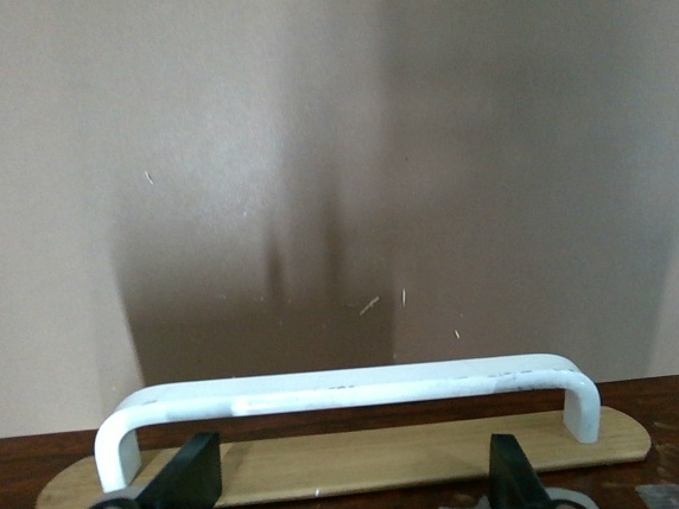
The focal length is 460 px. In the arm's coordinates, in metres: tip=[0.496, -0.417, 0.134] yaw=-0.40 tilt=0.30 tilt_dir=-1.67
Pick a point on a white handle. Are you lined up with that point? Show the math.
White handle: pixel (356, 389)
Spot straight below the gripper: (346, 291)
Gap right in the picture ≈ 0.003 m
Gap up in the picture ≈ 0.027 m (measured parallel to the ground, though from here the point appears below the landing spot)
Picture right, in the arm's axes = (cos(yaw), sin(yaw)) = (cos(-0.40), sin(-0.40)) = (0.921, -0.389)
Picture up, in the arm's axes = (-sin(yaw), cos(yaw)) = (0.389, 0.921)
Move = gap right · picture right + gap up · picture up = 0.003 · (0.921, -0.389) + 0.027 · (0.389, 0.921) = (0.013, 0.024) m
Goal = tip + move = (0.496, -0.417) + (0.013, 0.024) = (0.509, -0.393) m
Distance to move = √(0.013² + 0.024²) = 0.027 m
Lined up (within 0.02 m)? 0.027 ≥ 0.02, so no
